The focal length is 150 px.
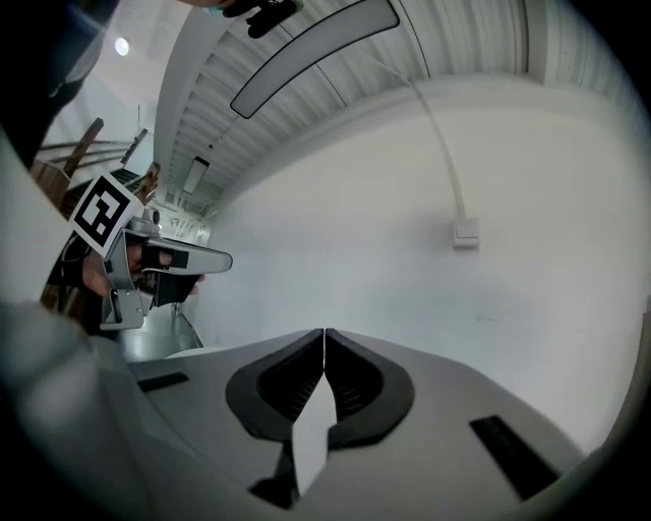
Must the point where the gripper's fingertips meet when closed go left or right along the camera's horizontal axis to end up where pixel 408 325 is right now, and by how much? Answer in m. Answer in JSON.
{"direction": "right", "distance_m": 0.275}

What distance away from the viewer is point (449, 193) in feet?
1.497

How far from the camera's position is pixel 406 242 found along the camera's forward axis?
1.698ft

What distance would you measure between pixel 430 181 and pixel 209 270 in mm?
717

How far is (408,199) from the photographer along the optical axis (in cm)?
54.4

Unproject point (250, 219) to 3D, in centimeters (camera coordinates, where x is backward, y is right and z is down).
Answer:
(-130.9, -69.2, -34.7)

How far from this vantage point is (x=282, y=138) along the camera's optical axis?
4.736ft

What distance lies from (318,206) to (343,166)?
26.8 cm

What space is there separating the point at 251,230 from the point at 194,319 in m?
1.950

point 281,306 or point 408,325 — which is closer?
point 408,325

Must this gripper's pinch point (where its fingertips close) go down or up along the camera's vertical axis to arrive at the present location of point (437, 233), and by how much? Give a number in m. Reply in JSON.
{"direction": "up", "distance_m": 0.134}

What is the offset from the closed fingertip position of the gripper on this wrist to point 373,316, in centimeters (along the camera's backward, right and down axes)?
(-41.6, 17.6, 16.1)

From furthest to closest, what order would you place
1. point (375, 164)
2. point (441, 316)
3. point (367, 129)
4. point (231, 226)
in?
point (231, 226)
point (367, 129)
point (375, 164)
point (441, 316)

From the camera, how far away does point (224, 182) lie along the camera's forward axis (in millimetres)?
2277

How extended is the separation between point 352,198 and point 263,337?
36.20 inches

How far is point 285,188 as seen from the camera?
1084 mm

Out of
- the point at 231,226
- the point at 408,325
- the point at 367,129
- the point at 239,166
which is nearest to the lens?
the point at 408,325

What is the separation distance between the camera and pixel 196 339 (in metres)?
1.665

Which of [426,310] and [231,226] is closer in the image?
[426,310]

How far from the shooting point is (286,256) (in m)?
0.874

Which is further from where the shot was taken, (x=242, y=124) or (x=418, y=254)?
(x=242, y=124)

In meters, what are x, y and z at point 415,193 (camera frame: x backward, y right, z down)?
(-0.531, 0.347, -0.248)

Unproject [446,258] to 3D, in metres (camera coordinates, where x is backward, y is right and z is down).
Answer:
(-0.430, 0.387, 0.005)

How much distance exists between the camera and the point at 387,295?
51.5 cm

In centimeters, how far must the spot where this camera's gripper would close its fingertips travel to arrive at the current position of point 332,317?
54.9

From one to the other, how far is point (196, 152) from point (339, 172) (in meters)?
2.231

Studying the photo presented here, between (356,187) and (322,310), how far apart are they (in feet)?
1.943
